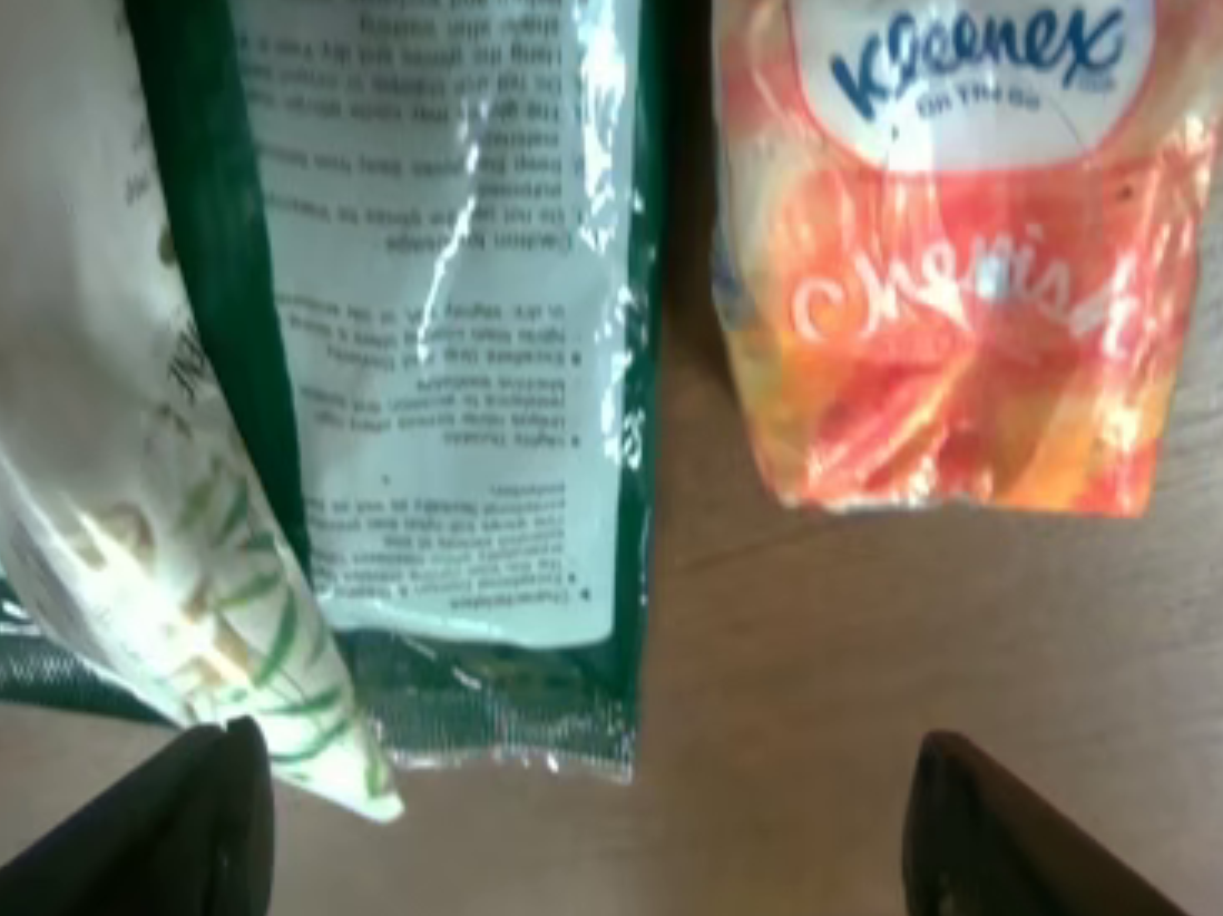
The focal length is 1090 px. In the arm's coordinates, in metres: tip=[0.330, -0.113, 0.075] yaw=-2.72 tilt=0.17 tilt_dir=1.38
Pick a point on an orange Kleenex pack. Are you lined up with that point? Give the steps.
Orange Kleenex pack: at (967, 218)
Going straight down, the gripper lands at: (611, 359)
Gap right in the picture ≈ 0.042 m
Gap up in the picture ≈ 0.030 m
Picture right, in the arm's axes = (cos(yaw), sin(yaw)) = (cos(-2.72), sin(-2.72)) = (-0.912, -0.409)
Picture up, in the arm's axes = (-sin(yaw), cos(yaw)) = (0.409, -0.912)
Move = gap right × picture right + gap up × picture up = 0.042 × (-0.912, -0.409) + 0.030 × (0.409, -0.912) = (-0.026, -0.045) m
New position = tip + move = (0.330, -0.113) + (-0.026, -0.045) = (0.304, -0.158) m
Length of the move = √((-0.026)² + (-0.045)²) = 0.052 m
Lined up (within 0.02 m)? 0.052 ≥ 0.02, so no
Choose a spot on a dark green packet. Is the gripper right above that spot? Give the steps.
Dark green packet: at (469, 232)
Going straight down, the gripper lands at: (611, 359)
Gap right in the picture ≈ -0.020 m
Gap up in the picture ≈ 0.020 m
Picture right, in the arm's axes = (cos(yaw), sin(yaw)) = (cos(-2.72), sin(-2.72)) = (-0.912, -0.409)
Picture up, in the arm's axes = (-sin(yaw), cos(yaw)) = (0.409, -0.912)
Move = gap right × picture right + gap up × picture up = -0.020 × (-0.912, -0.409) + 0.020 × (0.409, -0.912) = (0.026, -0.010) m
New position = tip + move = (0.330, -0.113) + (0.026, -0.010) = (0.356, -0.123) m
Length of the move = √(0.026² + (-0.010)²) = 0.028 m
Lined up (within 0.02 m)? 0.028 ≥ 0.02, so no
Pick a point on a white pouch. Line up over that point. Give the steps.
White pouch: at (101, 466)
Going straight down, the gripper lands at: (611, 359)
Gap right in the picture ≈ -0.054 m
Gap up in the picture ≈ 0.010 m (measured in the arm's xy plane; from this camera angle, the point appears below the landing spot)
Picture right, in the arm's axes = (cos(yaw), sin(yaw)) = (cos(-2.72), sin(-2.72)) = (-0.912, -0.409)
Picture up, in the arm's axes = (-sin(yaw), cos(yaw)) = (0.409, -0.912)
Move = gap right × picture right + gap up × picture up = -0.054 × (-0.912, -0.409) + 0.010 × (0.409, -0.912) = (0.053, 0.013) m
New position = tip + move = (0.330, -0.113) + (0.053, 0.013) = (0.383, -0.100) m
Length of the move = √(0.053² + 0.013²) = 0.055 m
Lined up to begin with (within 0.02 m)? 0.055 ≥ 0.02, so no
